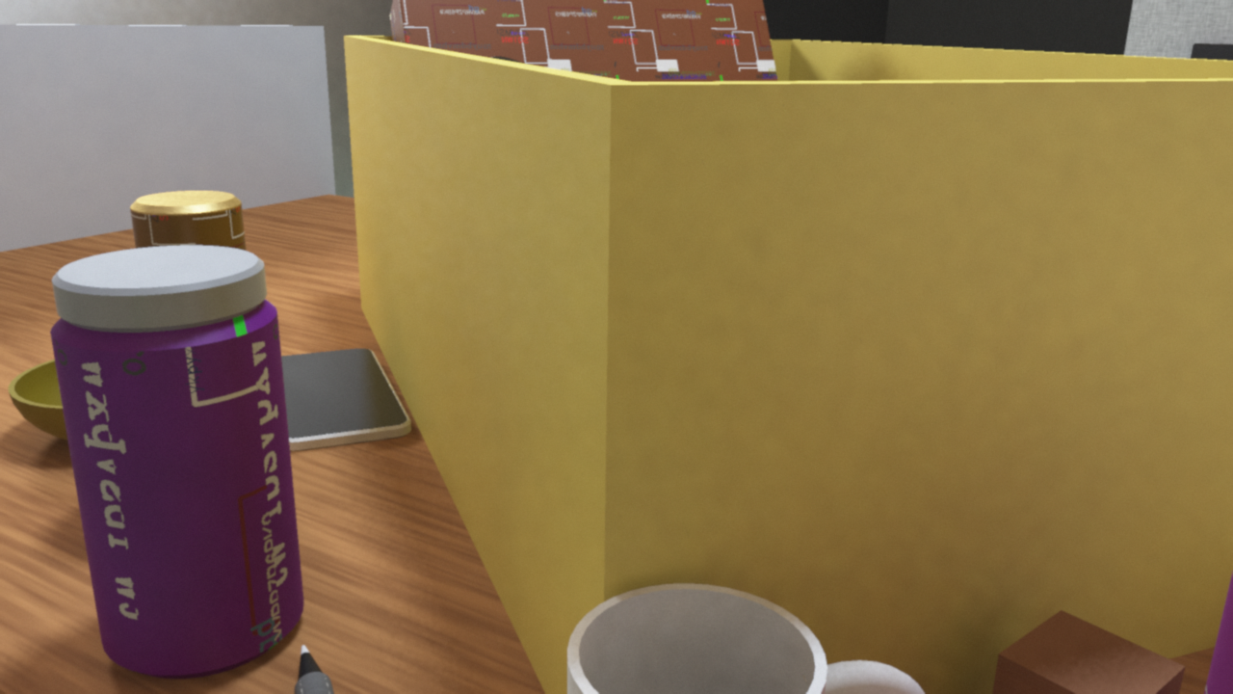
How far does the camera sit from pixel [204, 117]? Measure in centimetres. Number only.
119.8
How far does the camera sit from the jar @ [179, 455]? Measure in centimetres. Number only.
34.1
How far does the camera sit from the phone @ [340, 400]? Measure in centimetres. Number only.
62.2
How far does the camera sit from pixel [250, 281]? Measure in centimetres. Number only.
35.1
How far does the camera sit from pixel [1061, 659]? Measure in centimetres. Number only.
31.5
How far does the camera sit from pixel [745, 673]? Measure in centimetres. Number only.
29.4
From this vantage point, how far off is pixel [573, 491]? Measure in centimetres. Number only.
31.0
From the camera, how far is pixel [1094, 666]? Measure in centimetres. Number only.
31.2
